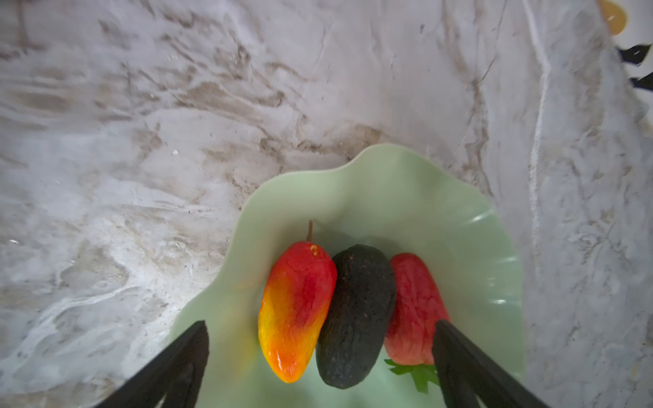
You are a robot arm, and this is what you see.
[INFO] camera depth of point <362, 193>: 0.15 m
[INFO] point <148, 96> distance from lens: 0.15 m
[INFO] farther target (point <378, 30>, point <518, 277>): Point <378, 30>
